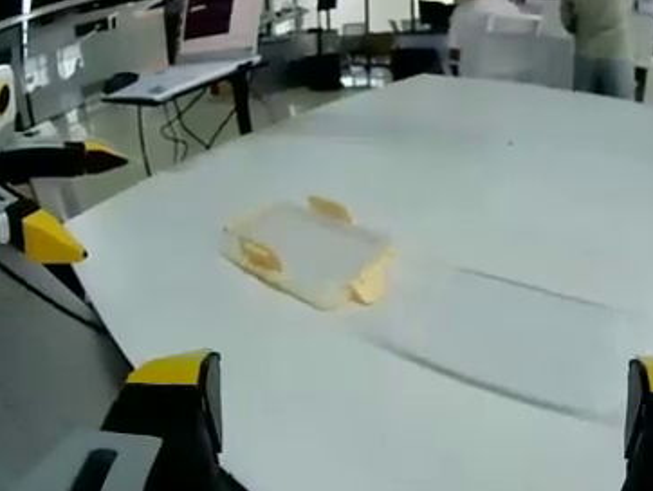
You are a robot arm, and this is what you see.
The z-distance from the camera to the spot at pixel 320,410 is 22.8 centimetres.
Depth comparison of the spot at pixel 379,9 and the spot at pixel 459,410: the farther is the spot at pixel 379,9.
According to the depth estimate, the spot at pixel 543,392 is 20.2 centimetres from the camera.
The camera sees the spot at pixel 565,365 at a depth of 21.4 centimetres.
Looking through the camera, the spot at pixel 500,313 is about 26.9 centimetres away.
